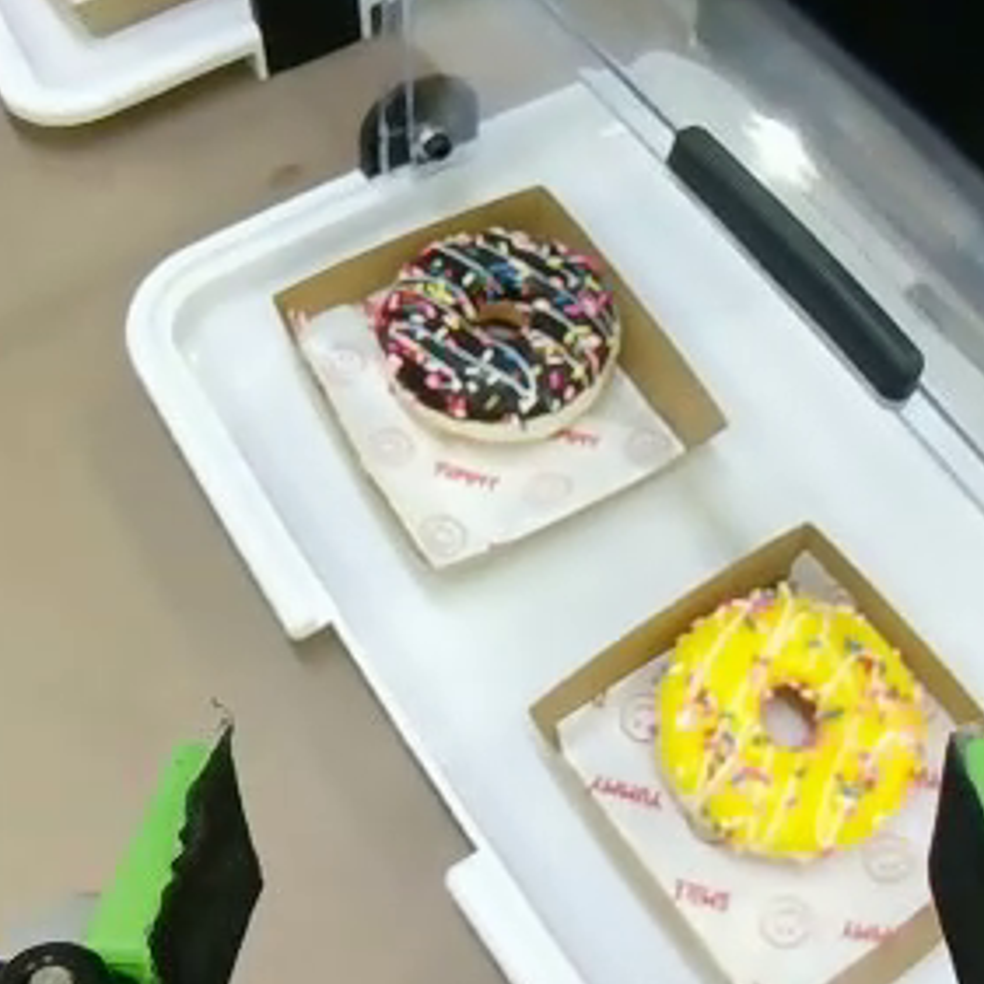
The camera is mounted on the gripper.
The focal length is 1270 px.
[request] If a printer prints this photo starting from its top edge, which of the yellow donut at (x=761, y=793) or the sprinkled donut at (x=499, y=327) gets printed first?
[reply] the sprinkled donut
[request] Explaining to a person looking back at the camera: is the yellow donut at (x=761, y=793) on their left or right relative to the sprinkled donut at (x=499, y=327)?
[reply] left
